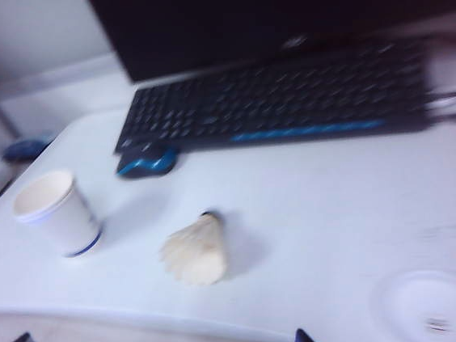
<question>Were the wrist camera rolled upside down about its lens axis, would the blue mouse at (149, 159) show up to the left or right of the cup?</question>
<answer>Left.</answer>
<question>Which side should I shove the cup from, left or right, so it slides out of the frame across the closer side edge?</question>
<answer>Right.</answer>
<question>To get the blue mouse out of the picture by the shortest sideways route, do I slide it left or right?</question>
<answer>Left.</answer>
